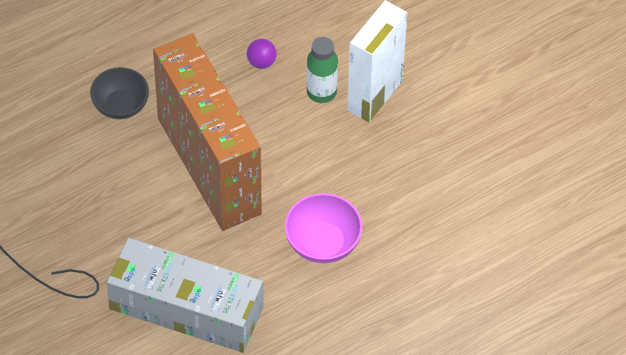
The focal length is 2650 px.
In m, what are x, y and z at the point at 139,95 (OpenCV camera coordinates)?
(-0.238, -0.113, 3.643)

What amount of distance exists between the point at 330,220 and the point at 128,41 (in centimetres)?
40.8

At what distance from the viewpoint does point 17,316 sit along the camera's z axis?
3463 mm

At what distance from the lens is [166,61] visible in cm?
348.3

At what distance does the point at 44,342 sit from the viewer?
3.442 meters

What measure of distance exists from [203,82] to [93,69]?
26.7cm

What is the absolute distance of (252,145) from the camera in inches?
134.36

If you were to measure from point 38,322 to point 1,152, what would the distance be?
0.896 feet

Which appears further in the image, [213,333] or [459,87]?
[459,87]

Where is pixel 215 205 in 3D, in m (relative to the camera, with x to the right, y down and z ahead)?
(-0.130, 0.038, 3.516)

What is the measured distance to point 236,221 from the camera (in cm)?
353.3

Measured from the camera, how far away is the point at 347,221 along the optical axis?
353.0 centimetres

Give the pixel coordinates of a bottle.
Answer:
(322, 71)

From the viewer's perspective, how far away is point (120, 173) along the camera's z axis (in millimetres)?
3585

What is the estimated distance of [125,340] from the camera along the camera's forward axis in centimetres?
344.5

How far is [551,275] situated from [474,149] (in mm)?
222

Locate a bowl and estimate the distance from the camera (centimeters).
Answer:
(323, 228), 353.6 centimeters
